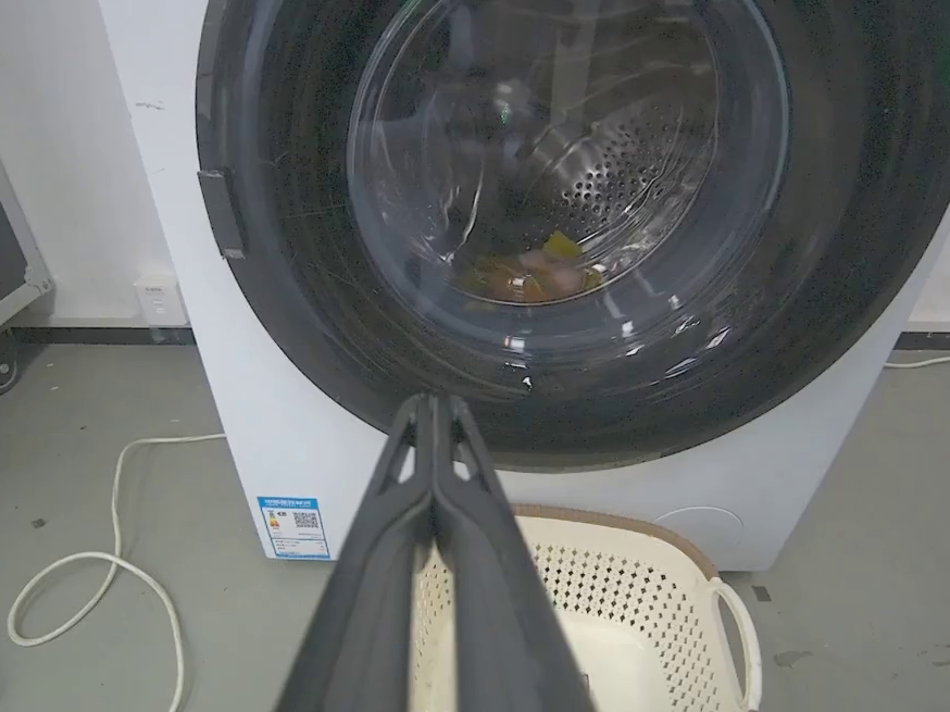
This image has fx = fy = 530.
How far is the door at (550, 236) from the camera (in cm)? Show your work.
Real size ≈ 48.7 cm
Endpoints: (216, 236), (932, 236)
Size in the image = 932 - 216 = 716 px
Distance from the camera = focal length * real size / size in the image = 530 * 48.7 / 716 = 36.0 cm
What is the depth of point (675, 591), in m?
0.53
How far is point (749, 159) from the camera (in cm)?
38.0
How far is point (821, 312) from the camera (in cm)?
37.9
